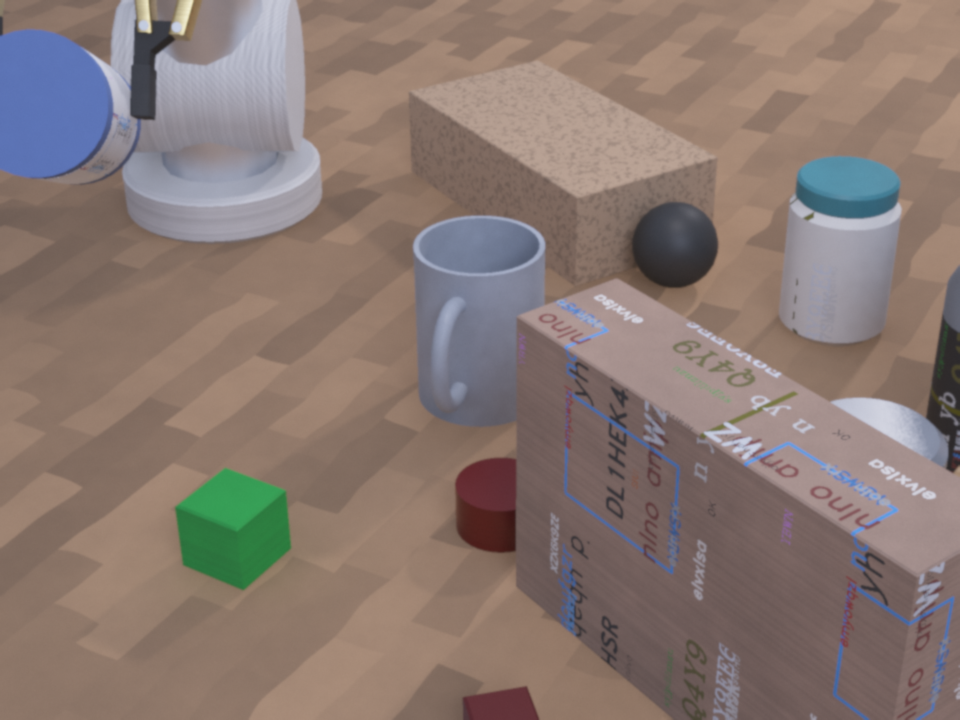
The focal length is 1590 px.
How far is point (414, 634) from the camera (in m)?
0.766
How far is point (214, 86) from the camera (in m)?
1.077
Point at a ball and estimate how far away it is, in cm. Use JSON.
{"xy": [675, 244], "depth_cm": 102.2}
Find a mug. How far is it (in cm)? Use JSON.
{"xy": [473, 314], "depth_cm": 88.1}
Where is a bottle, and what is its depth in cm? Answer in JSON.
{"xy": [61, 111], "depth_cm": 67.4}
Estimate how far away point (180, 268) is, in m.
1.090
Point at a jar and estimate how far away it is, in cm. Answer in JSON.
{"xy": [840, 250], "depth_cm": 95.1}
